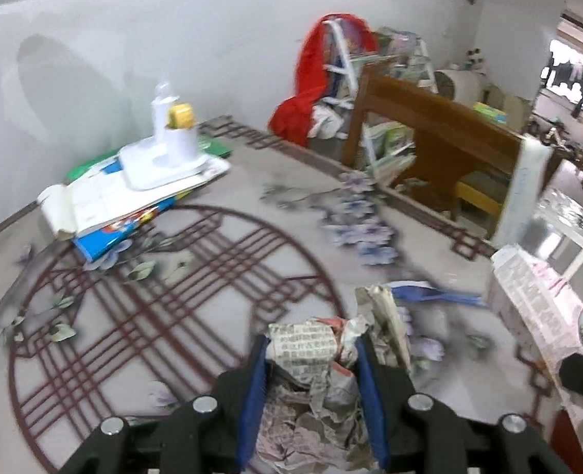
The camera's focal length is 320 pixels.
the spot at pixel (90,193) z distance from camera: 0.46 m.
d(the spot at pixel (522,179), the spot at pixel (177,223)): 0.57 m.
the spot at pixel (214,378) / the spot at pixel (90,193) distance: 0.39 m.
the spot at pixel (54,198) z distance from camera: 0.41 m.
farther from viewpoint the spot at pixel (214,378) vs the spot at pixel (498,153): The spot at pixel (498,153).
more distant: the spot at pixel (522,179) or the spot at pixel (185,383): The spot at pixel (522,179).
the spot at pixel (177,223) depth value: 0.46 m.
the spot at pixel (185,383) to the spot at pixel (498,153) straight line: 0.58 m.
